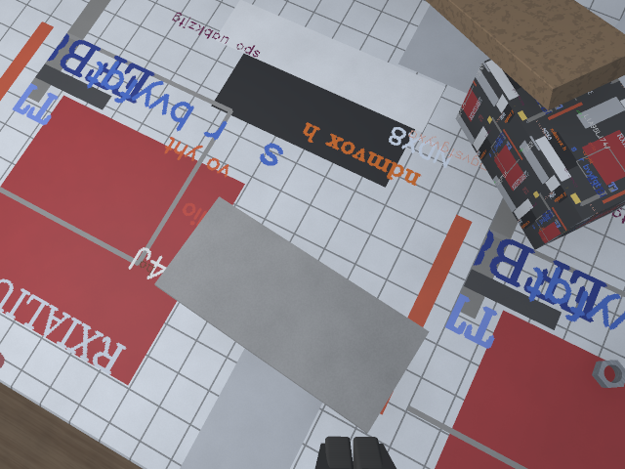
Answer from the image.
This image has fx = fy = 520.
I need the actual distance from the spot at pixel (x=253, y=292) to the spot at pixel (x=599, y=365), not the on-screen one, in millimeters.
227
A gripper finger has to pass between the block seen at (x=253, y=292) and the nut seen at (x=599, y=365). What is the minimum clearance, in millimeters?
120
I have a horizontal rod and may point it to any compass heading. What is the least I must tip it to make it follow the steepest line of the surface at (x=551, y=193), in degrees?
90
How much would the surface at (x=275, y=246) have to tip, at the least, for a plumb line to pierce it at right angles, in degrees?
0
